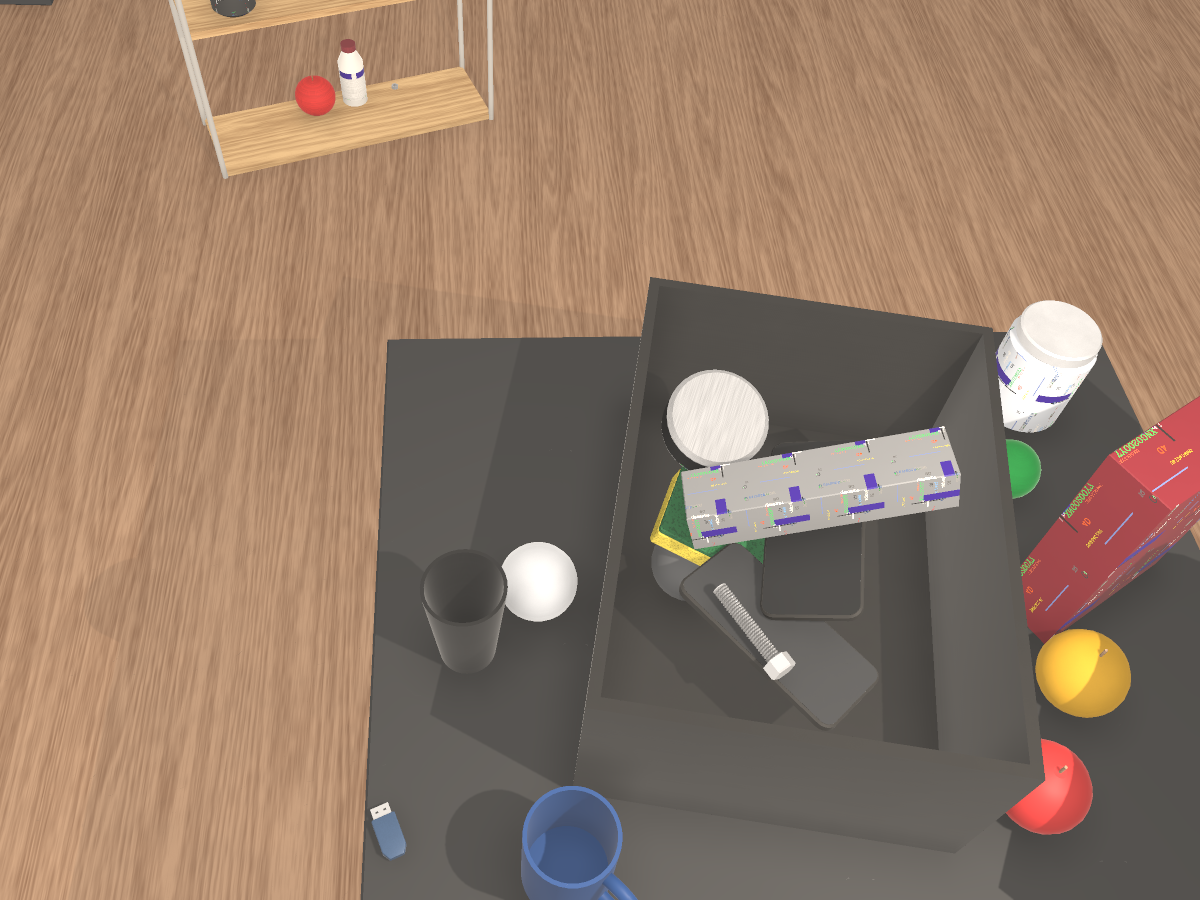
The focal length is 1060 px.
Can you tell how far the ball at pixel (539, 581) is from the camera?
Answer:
Roughly 859 mm.
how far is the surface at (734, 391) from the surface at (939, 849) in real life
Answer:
The distance is about 391 mm.
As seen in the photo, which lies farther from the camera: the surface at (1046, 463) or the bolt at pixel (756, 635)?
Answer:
The farther one is the surface at (1046, 463).
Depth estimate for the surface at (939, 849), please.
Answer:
814 mm from the camera.
